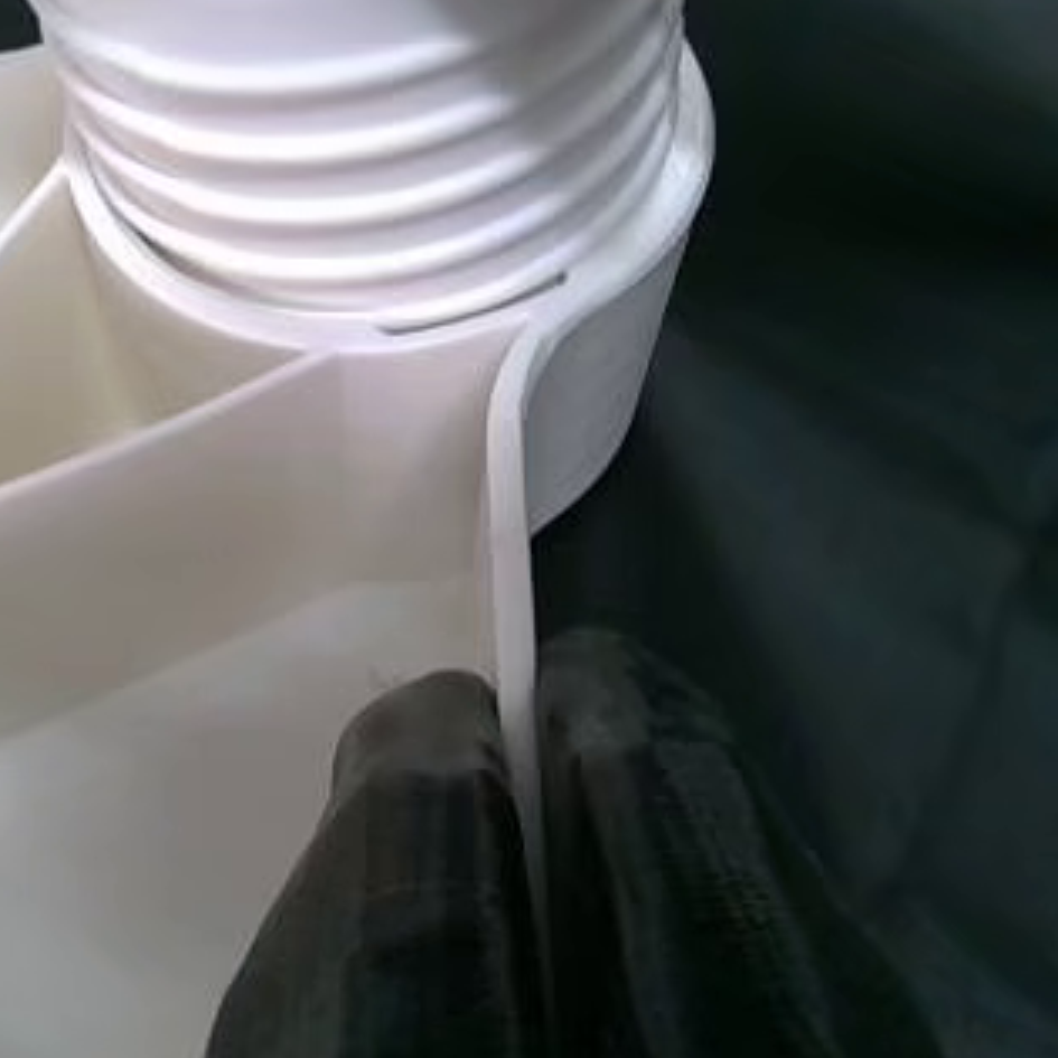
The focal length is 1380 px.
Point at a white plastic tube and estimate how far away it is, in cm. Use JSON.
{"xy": [374, 65], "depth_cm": 11.0}
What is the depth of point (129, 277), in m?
0.136
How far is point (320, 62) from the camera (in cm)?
11.0
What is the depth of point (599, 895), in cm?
6.8
